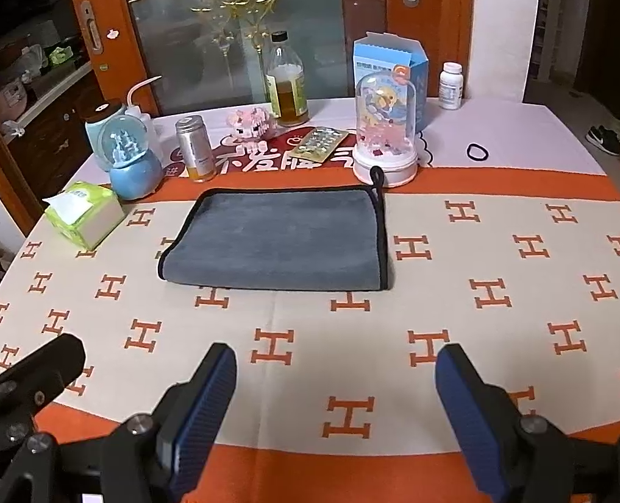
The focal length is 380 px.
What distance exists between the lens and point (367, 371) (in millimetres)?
375

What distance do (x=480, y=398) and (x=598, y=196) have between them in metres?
0.636

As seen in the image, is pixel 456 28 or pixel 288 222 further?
pixel 456 28

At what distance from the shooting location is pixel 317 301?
0.442 metres

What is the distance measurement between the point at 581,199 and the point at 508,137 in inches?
8.20

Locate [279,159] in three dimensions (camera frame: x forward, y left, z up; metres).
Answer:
(0.662, 0.056, 0.167)

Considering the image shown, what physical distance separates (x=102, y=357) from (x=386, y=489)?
0.370 metres

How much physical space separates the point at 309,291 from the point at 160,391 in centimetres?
21.7

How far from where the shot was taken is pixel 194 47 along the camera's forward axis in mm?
794

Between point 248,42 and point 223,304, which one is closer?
point 223,304

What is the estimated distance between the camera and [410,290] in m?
0.437

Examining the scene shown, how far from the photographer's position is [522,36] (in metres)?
0.649

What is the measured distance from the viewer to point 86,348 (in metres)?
0.426

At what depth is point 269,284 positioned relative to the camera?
1.492ft

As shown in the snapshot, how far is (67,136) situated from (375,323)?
5.819ft

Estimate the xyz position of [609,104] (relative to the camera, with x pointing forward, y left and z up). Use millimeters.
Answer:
(2132, -2412, 1216)

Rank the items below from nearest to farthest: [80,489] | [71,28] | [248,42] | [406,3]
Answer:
1. [80,489]
2. [406,3]
3. [248,42]
4. [71,28]

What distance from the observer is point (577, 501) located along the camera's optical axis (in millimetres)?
231

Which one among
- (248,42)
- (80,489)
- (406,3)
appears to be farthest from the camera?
(248,42)

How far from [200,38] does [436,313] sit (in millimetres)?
812

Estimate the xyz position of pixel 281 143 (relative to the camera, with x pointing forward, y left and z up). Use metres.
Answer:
(0.700, 0.056, 0.209)

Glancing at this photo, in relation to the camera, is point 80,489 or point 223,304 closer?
point 80,489

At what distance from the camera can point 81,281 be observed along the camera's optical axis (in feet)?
1.674
